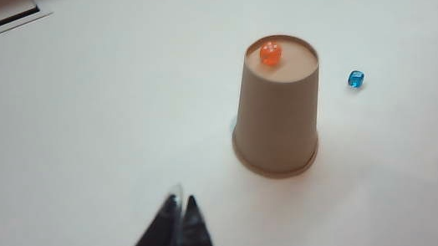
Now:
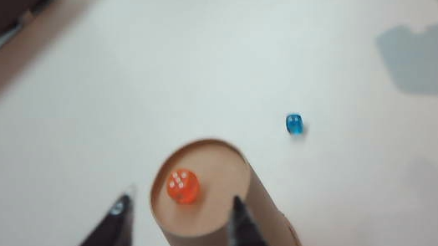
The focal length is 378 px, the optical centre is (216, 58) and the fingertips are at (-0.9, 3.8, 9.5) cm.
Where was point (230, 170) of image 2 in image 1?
[303, 61]
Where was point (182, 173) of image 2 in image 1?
[275, 45]
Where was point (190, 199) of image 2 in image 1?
[271, 63]
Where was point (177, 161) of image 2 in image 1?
[272, 41]
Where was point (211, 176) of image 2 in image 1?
[289, 59]
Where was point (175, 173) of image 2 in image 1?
[270, 43]
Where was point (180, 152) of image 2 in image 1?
[276, 37]
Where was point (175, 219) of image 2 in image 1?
[257, 68]
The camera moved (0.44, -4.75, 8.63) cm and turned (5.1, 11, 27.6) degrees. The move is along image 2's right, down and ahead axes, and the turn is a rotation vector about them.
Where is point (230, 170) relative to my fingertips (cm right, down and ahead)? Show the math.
In image 1: (303, 61)
Lens distortion: small
Corrected for the turn = (303, 61) rotated by (-5.1, -11, -27.6) degrees = (231, 70)
Parallax in y = 70 − 170 = -100 px
Pixels from centre = 70 − 58 = 12 px
Depth = (focal length × move down − pixels from centre × move ahead) / parallax = (378 × (-4.75) − 12 × 8.63) / (-100) = (-1795.5 − 103.56) / (-100) = -1899.06 / (-100) = 19.0 cm
Right of the camera = (x − centre x) × depth / focal length = (230 − 216) × 19.0 / 378 = 0.7 cm
Down from the camera = (y − centre y) × depth / focal length = (170 − 58) × 19.0 / 378 = 5.6 cm
Offset = (right, down, depth) − fingertips = (0.7, 5.6, 19.0) − (-0.9, 3.8, 9.5) = (1.6, 1.8, 9.5) cm
Between the fingers? no
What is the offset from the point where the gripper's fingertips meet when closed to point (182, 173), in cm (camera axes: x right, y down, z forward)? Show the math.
In image 1: (275, 45)
Lens distortion: small
Corrected for the turn = (275, 45) rotated by (-5.1, -11, -27.6) degrees = (200, 69)
Parallax in y = 69 − 173 = -104 px
Pixels from centre = 69 − 58 = 11 px
Depth = (focal length × move down − pixels from centre × move ahead) / parallax = (378 × (-4.75) − 11 × 8.63) / (-104) = (-1795.5 − 94.93) / (-104) = -1890.43 / (-104) = 18.2 cm
Right of the camera = (x − centre x) × depth / focal length = (182 − 216) × 18.2 / 378 = -1.6 cm
Down from the camera = (y − centre y) × depth / focal length = (173 − 58) × 18.2 / 378 = 5.5 cm
Offset = (right, down, depth) − fingertips = (-1.6, 5.5, 18.2) − (-0.9, 3.8, 9.5) = (-0.7, 1.7, 8.7) cm
Between the fingers? no
